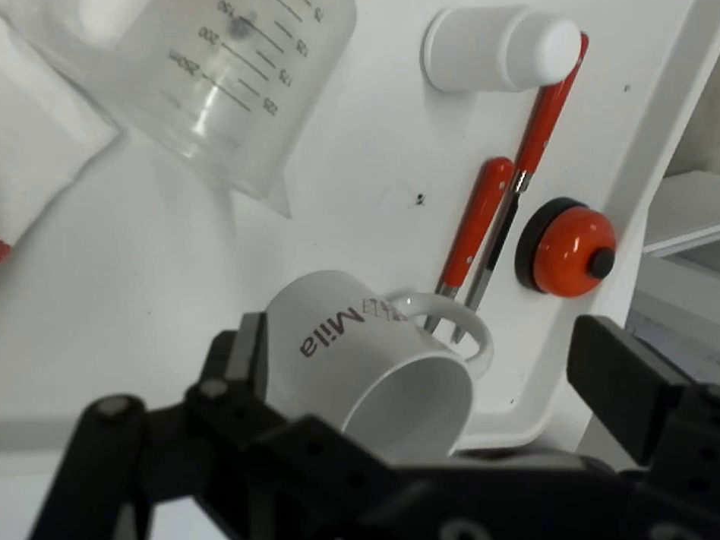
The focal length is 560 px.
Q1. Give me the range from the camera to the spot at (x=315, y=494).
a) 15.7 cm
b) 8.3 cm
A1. b

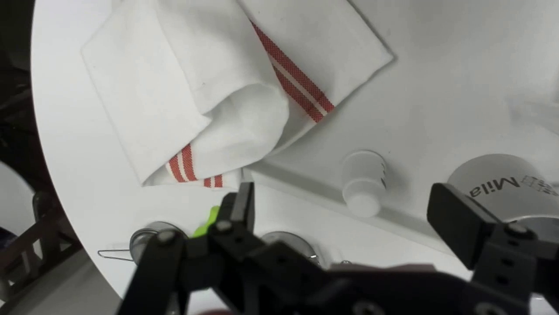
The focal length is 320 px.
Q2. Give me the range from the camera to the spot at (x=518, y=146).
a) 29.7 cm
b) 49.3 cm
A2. a

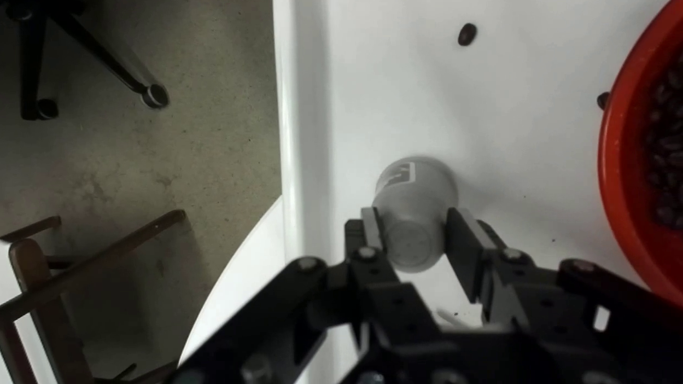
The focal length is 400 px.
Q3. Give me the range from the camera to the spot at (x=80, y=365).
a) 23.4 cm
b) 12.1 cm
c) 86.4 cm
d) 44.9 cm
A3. c

